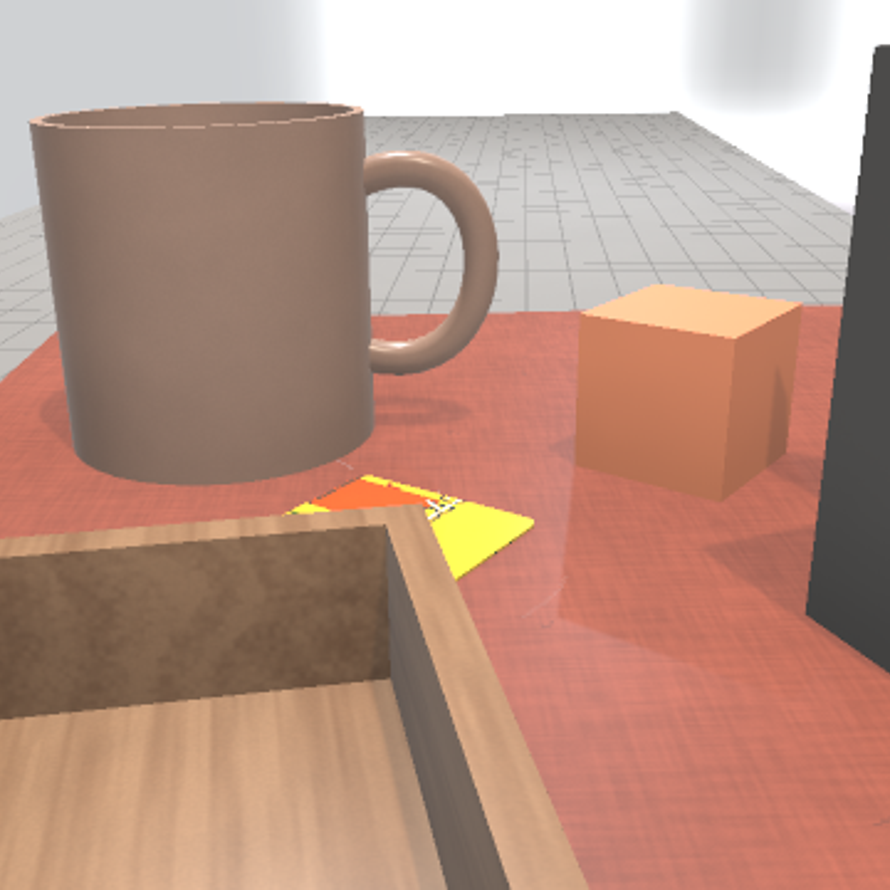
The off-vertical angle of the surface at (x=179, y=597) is 0°.
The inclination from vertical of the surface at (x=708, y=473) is 0°.
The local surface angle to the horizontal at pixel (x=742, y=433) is 90°.
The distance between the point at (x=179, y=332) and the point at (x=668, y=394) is 4.9 inches.
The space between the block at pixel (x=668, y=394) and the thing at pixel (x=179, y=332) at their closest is 1.3 inches.
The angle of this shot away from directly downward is 69°.
